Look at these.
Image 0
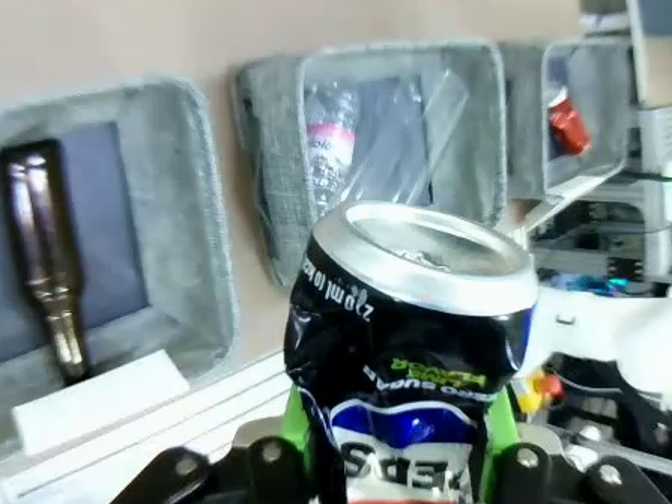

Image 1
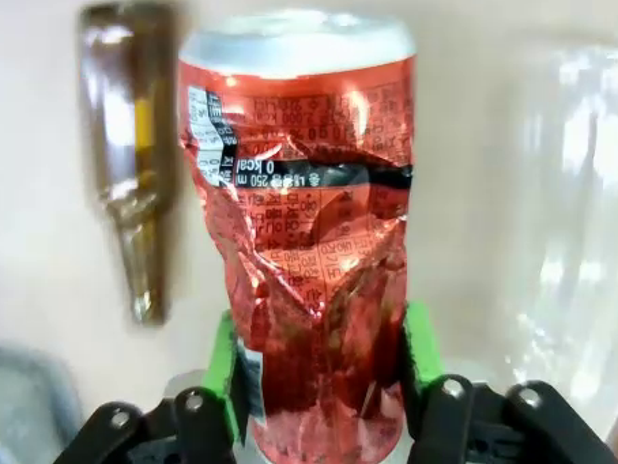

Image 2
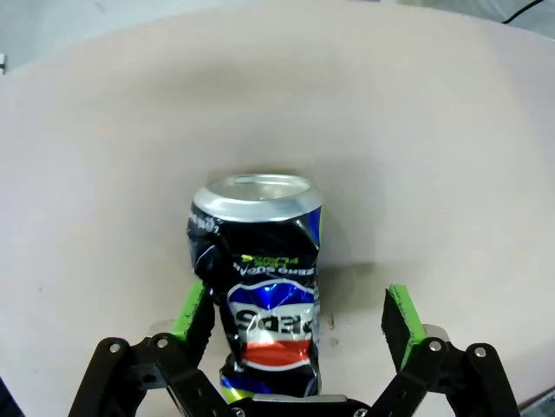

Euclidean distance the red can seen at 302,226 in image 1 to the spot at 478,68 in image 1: 19.1 cm
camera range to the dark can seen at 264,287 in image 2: 11.7 cm
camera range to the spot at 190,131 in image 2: 14.0 cm
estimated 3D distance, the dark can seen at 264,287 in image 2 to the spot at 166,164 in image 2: 7.6 cm
